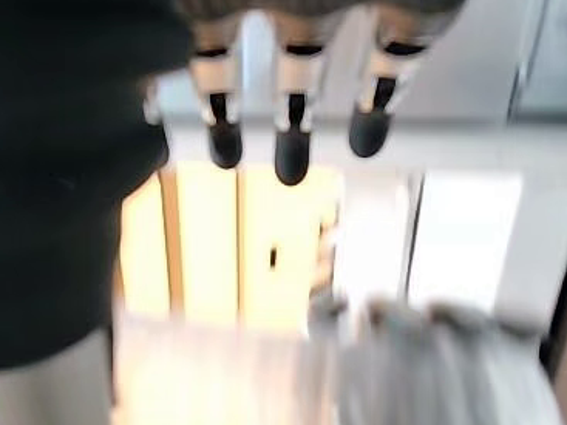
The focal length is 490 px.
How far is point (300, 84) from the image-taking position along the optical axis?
175 mm

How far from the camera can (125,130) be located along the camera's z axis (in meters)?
0.06

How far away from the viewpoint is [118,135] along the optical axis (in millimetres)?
59

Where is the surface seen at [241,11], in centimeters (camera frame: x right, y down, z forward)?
(-0.7, -3.3, 8.7)

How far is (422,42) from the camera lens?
12.9 centimetres

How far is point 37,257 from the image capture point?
5.7 centimetres

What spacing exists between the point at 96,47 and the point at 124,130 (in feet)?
0.04

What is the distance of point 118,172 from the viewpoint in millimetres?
61

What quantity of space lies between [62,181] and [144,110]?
16mm

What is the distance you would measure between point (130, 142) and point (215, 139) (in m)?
0.13

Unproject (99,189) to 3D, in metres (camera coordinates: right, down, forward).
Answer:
(-0.023, -0.003, 0.059)

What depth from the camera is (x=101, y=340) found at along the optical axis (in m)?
0.07

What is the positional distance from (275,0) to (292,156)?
0.402 feet

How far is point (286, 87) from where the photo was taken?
17.8 centimetres

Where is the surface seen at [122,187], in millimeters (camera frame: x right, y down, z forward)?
(-21, -3, 62)

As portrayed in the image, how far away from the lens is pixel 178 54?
0.215 ft

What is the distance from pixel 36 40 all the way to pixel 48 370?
4.6 cm
